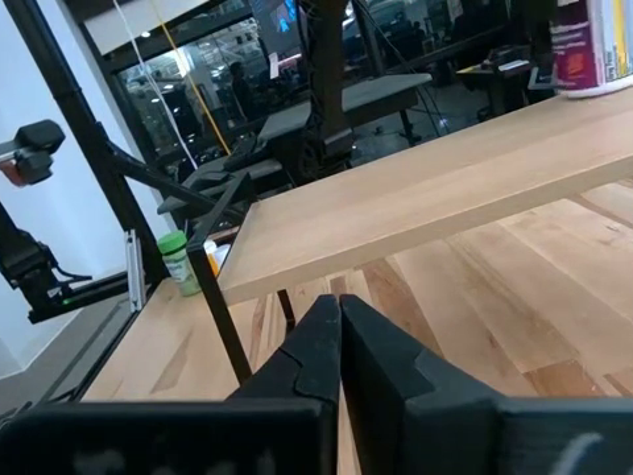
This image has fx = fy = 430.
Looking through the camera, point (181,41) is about 3.39 metres away.
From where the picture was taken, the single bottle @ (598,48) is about 0.33 metres away.
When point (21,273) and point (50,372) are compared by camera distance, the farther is point (50,372).
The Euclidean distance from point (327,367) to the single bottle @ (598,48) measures 0.37 metres.
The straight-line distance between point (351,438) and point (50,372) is 2.89 metres.
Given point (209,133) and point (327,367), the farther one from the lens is point (209,133).
